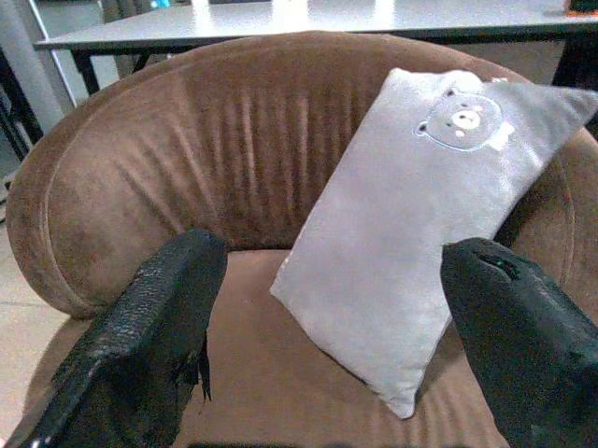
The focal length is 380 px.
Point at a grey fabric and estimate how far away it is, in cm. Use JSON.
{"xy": [447, 149], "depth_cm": 43.3}
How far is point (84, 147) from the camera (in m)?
0.58
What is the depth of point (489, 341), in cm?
8.1
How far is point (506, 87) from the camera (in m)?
0.45
